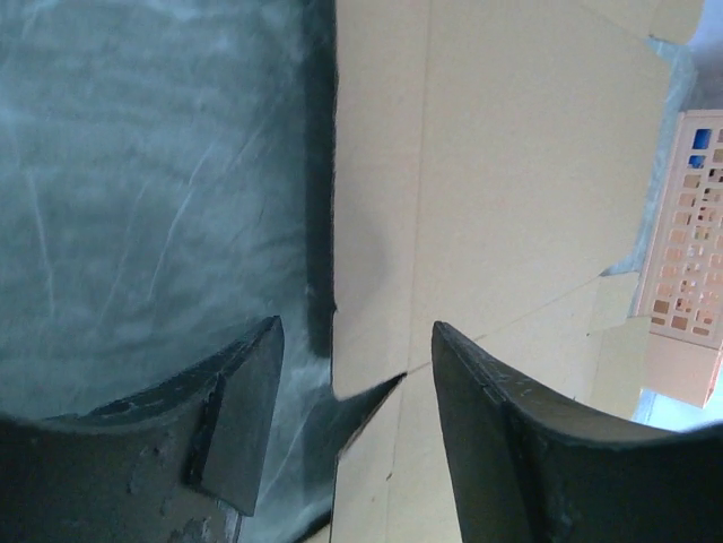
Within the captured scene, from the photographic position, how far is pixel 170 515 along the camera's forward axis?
0.230 feet

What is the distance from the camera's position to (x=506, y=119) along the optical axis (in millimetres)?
226

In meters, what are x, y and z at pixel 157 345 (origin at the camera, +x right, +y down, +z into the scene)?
(-0.061, 0.021, 0.131)

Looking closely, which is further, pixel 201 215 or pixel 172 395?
pixel 201 215

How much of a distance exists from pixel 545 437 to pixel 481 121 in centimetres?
18.1

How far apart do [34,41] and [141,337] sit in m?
0.077

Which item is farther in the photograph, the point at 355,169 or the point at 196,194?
the point at 355,169

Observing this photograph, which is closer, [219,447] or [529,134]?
[219,447]

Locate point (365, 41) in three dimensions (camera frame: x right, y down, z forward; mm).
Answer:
(2, -78, 146)

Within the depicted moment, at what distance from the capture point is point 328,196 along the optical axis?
0.165 meters

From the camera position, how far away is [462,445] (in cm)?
10.6

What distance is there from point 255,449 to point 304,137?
100 mm

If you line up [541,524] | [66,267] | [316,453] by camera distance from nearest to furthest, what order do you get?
[541,524] < [66,267] < [316,453]

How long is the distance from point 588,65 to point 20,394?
32.9cm

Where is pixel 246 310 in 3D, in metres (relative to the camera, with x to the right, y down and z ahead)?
(-0.039, 0.012, 0.150)

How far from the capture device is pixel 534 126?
24.7cm

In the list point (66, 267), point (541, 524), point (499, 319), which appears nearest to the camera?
point (541, 524)

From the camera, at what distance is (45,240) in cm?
10.7

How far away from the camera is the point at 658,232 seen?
50.7cm

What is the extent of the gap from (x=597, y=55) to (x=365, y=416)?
10.67 inches

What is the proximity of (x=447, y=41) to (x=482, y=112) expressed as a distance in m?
0.040

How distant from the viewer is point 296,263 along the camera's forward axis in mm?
161

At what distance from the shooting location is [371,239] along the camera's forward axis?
171mm
